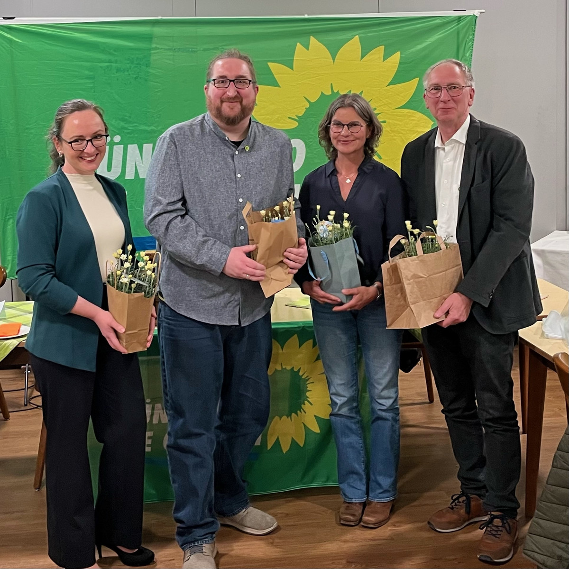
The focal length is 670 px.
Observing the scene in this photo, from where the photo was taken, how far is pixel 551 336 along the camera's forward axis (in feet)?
8.20

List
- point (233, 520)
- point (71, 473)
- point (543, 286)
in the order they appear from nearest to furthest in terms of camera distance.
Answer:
point (71, 473)
point (233, 520)
point (543, 286)

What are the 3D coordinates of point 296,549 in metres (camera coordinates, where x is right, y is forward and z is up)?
(0.04, 2.40, -0.95)

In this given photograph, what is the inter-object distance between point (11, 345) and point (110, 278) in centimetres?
79

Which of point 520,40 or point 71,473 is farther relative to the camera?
point 520,40

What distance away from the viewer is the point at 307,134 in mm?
4008

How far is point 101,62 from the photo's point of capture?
12.5 ft

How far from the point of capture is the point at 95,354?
207cm

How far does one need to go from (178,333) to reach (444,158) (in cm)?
109

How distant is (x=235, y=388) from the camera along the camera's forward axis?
2.37 metres

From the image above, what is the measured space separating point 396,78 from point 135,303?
2.58m

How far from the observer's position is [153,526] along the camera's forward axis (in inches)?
102

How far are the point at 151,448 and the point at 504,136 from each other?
1.76 metres

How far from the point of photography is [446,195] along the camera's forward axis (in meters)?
2.30

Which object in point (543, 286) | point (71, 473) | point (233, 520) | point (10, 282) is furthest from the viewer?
point (10, 282)

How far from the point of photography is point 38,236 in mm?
1975

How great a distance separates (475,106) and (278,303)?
113 inches

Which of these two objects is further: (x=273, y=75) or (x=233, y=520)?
(x=273, y=75)

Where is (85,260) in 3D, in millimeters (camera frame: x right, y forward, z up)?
(-609, 2055, 75)

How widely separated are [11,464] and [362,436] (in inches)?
69.2

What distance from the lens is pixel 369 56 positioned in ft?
13.0

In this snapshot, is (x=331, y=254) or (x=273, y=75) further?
(x=273, y=75)

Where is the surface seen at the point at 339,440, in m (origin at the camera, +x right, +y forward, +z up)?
(0.21, 2.59, -0.60)
